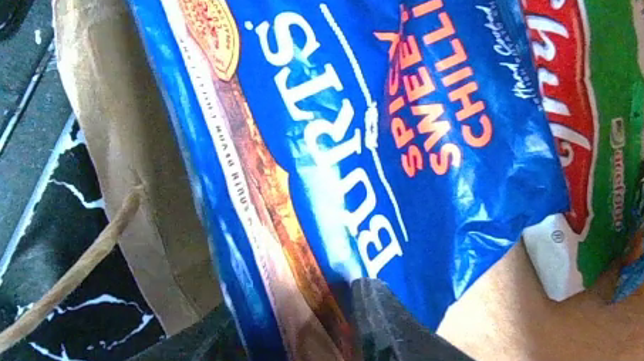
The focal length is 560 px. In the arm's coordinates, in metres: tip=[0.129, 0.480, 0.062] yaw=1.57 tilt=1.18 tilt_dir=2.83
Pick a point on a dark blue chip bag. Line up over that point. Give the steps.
Dark blue chip bag: pixel (346, 74)
Spot straight below the gripper: (308, 288)
Error right in the image ≈ 0.001 m
Error up in the image ≈ 0.055 m
Image right, in the arm's axes = (cos(yaw), sin(yaw)) = (cos(1.57), sin(1.57)) = (0.001, 1.000)
Image up, in the arm's axes = (-sin(yaw), cos(yaw)) = (-1.000, 0.001)
Move = error right · image right + error up · image up = 0.001 · (0.001, 1.000) + 0.055 · (-1.000, 0.001) = (-0.055, 0.001) m
Goal = tip + move = (0.129, 0.480) + (-0.055, 0.001) = (0.074, 0.481) m
Length of the move = √((-0.055)² + 0.001²) = 0.055 m
Lined up to begin with (within 0.02 m)? 0.055 ≥ 0.02, so no
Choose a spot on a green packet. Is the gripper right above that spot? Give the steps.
Green packet: pixel (614, 105)
Spot straight below the gripper: (308, 288)
Error right in the image ≈ 0.184 m
Error up in the image ≈ 0.099 m
Image right, in the arm's axes = (cos(yaw), sin(yaw)) = (cos(1.57), sin(1.57)) = (0.001, 1.000)
Image up, in the arm's axes = (-sin(yaw), cos(yaw)) = (-1.000, 0.001)
Move = error right · image right + error up · image up = 0.184 · (0.001, 1.000) + 0.099 · (-1.000, 0.001) = (-0.099, 0.184) m
Goal = tip + move = (0.129, 0.480) + (-0.099, 0.184) = (0.030, 0.664) m
Length of the move = √((-0.099)² + 0.184²) = 0.209 m
Lined up (within 0.02 m)? 0.209 ≥ 0.02, so no
